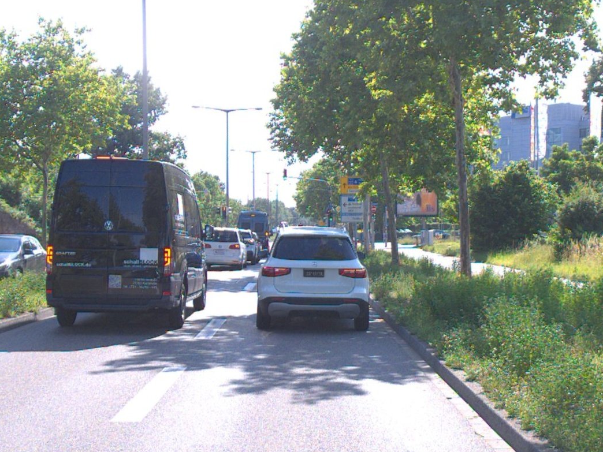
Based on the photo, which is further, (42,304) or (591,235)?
(591,235)

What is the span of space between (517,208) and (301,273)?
37.9 meters

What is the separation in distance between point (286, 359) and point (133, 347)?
2.37 metres

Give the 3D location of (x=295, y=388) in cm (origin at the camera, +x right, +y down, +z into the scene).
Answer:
(-6, 154, 928)

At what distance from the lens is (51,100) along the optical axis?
49.8m

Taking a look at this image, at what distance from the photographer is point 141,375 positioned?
10142 mm

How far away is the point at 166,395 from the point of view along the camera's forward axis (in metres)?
8.92

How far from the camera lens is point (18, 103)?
5208cm

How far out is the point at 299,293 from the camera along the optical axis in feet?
47.1

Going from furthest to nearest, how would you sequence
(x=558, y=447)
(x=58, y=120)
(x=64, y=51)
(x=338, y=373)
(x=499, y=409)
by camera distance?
(x=64, y=51) → (x=58, y=120) → (x=338, y=373) → (x=499, y=409) → (x=558, y=447)

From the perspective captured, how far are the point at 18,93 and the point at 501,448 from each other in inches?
1907

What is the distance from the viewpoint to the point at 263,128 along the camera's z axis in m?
64.5

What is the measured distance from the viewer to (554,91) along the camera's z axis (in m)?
23.0

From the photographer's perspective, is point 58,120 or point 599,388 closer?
point 599,388

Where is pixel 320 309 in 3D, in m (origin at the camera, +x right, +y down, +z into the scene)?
(0.30, 1.21, 14.26)

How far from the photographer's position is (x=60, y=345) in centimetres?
1269

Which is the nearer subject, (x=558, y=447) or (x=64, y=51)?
(x=558, y=447)

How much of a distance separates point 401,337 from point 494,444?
7.15 meters

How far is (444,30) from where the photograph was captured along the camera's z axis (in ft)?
54.7

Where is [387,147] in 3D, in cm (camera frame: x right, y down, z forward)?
(315, -272, 3396)

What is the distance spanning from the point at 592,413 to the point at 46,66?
165 feet

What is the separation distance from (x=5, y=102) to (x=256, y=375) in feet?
140

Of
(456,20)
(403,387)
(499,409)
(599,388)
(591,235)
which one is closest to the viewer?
(599,388)
